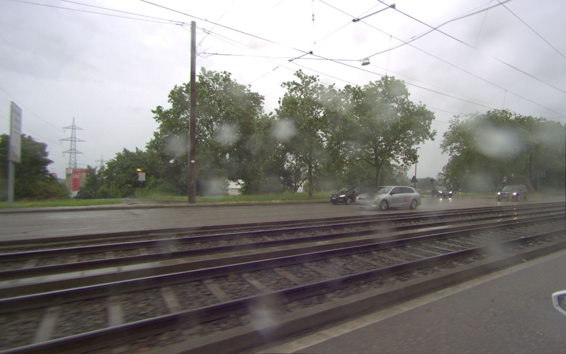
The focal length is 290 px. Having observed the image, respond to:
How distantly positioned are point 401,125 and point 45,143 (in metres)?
34.5

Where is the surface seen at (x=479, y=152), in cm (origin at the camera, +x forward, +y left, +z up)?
(4936, -3297, 444)

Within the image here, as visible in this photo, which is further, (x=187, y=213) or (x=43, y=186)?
(x=43, y=186)

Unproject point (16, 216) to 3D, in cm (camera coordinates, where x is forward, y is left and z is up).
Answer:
(1231, 1141, -151)

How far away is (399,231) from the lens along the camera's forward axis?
896 centimetres

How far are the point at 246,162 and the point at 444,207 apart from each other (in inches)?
1051

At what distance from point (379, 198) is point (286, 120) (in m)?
14.0

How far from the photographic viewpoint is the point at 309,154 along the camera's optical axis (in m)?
30.4

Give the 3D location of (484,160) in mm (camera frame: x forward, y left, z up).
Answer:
(49260, -33761, 2976)

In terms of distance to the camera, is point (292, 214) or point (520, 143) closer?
point (292, 214)

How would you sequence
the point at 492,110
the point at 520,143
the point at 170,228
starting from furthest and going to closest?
the point at 492,110 > the point at 520,143 > the point at 170,228

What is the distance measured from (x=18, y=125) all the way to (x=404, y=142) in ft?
123

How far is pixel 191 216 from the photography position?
1225cm

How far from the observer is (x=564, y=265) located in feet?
18.0

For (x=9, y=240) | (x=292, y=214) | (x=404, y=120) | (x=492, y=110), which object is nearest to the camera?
(x=9, y=240)

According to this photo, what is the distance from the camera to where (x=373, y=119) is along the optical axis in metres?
28.0

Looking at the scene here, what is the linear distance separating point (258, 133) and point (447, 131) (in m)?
40.4

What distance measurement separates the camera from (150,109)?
3631 centimetres

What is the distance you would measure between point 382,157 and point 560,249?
95.7 feet

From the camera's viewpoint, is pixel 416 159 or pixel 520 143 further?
pixel 520 143

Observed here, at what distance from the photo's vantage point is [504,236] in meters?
9.11

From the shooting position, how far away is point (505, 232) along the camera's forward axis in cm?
1000

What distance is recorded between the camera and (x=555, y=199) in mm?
26060
